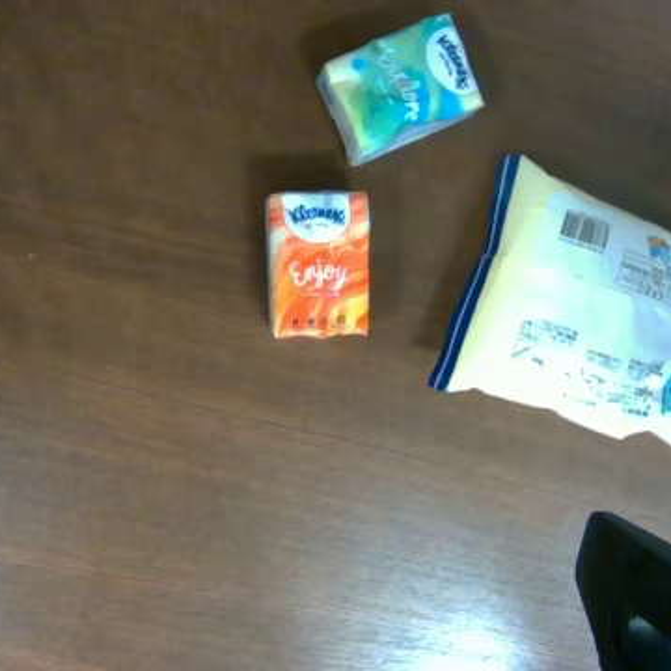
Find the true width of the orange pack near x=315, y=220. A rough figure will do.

5 cm.

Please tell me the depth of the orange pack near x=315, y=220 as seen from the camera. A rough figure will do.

31 cm.

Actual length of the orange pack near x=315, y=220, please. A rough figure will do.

7 cm.

